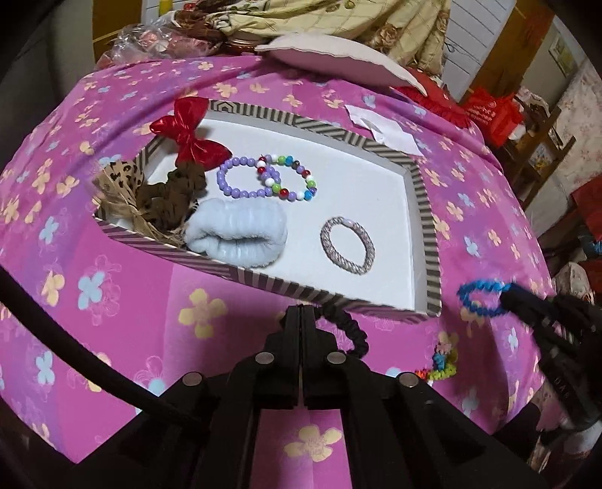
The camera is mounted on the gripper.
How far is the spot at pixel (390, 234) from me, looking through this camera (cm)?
The distance from the camera to the spot at pixel (390, 234) is 25.2 cm.
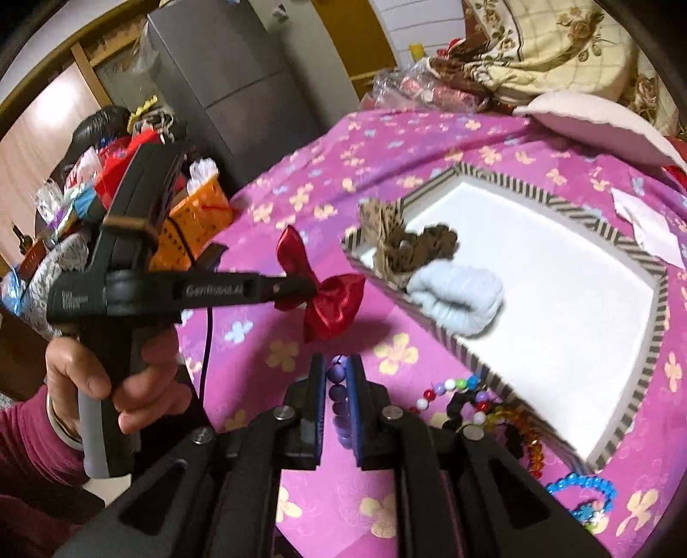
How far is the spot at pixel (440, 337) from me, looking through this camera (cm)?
The distance from the camera to the spot at pixel (440, 337) is 20.1 cm.
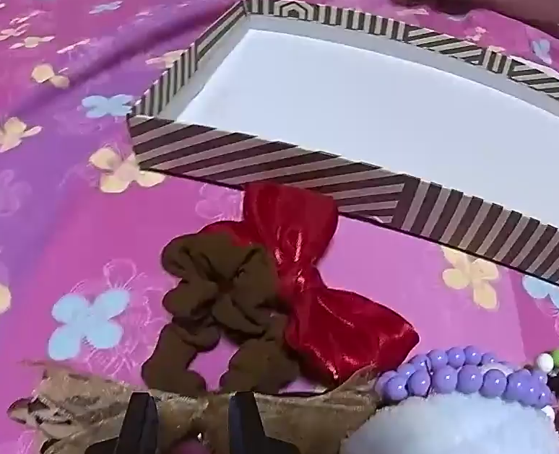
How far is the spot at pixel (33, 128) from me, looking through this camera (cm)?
The distance from the camera to the spot at pixel (33, 128) is 27.7 cm.
